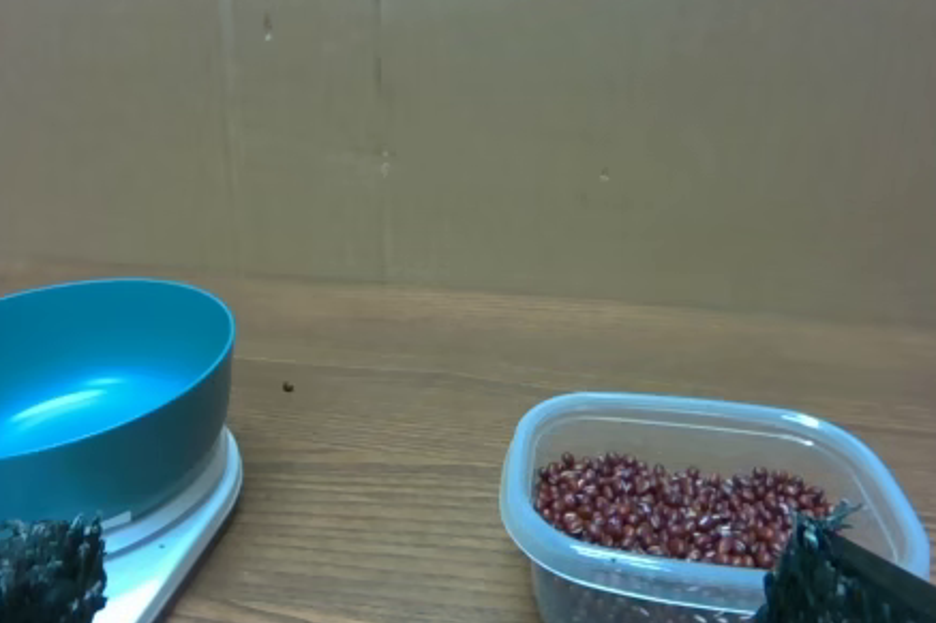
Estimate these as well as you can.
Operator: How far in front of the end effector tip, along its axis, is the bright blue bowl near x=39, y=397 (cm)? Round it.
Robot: 25 centimeters.
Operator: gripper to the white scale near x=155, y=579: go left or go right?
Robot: Left.
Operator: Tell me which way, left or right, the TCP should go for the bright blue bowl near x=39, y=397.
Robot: Left.
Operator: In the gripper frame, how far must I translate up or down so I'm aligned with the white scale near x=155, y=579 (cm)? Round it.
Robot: 17 centimeters down.
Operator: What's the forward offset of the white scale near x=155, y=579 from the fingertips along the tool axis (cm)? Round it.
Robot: 15 centimeters.
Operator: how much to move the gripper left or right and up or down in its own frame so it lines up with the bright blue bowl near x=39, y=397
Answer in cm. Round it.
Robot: 23 centimeters left, then 14 centimeters down.
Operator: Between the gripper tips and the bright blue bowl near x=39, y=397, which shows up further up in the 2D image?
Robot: The bright blue bowl near x=39, y=397.
